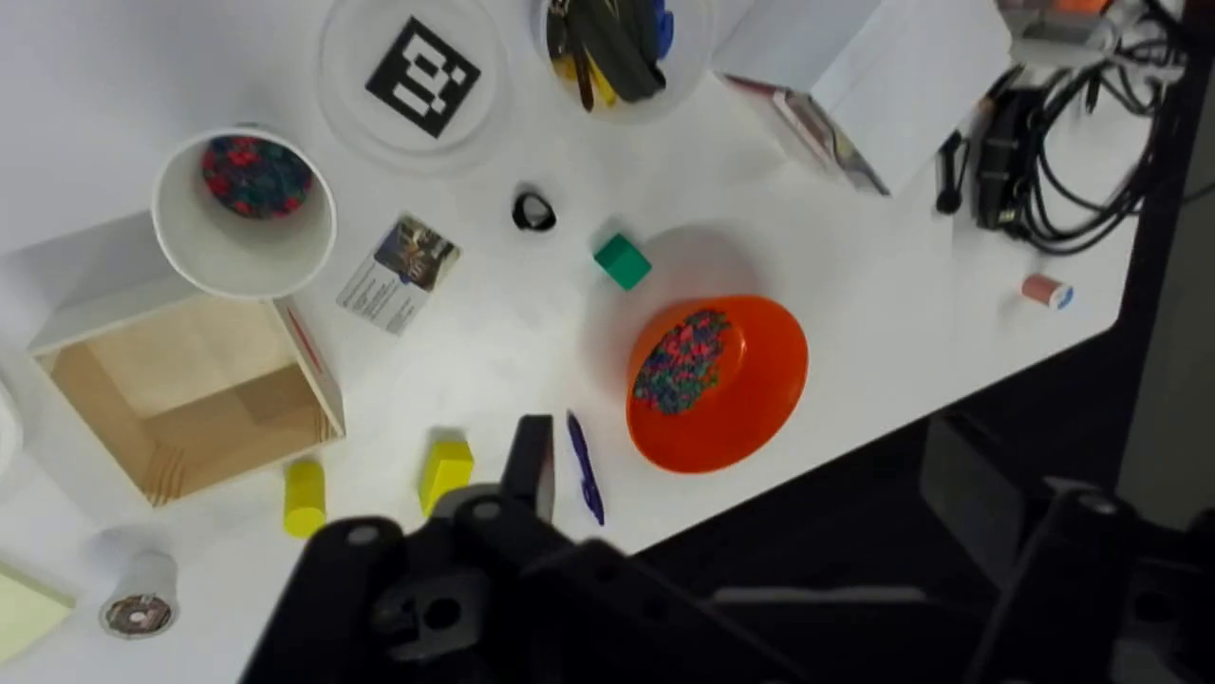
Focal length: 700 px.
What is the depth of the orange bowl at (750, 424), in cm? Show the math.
Physical size ≈ 16.1 cm
Edge pixels: (627, 384), (805, 384)
Size in pixels = 805 - 627 = 178 px
Depth = focal length * physical size / size in pixels = 700 * 16.1 / 178 = 63.3 cm
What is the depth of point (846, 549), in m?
2.262
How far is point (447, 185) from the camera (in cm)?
49.5
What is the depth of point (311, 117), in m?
0.443
